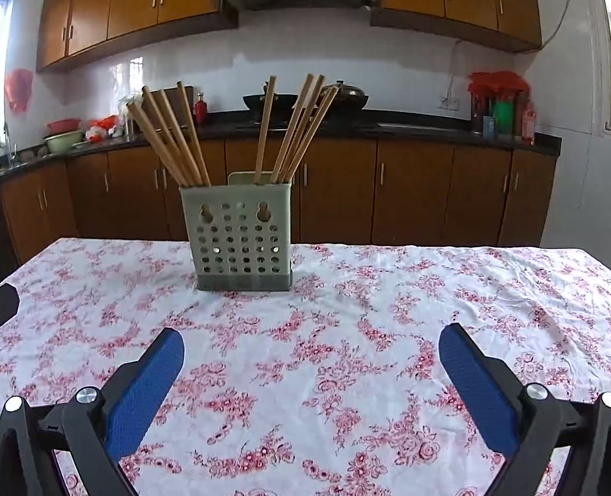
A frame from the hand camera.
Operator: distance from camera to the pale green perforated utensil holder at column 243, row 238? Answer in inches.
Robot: 14.5in
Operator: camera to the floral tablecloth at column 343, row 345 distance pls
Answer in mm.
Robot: 303mm
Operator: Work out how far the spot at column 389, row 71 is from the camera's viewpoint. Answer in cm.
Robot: 172.1cm
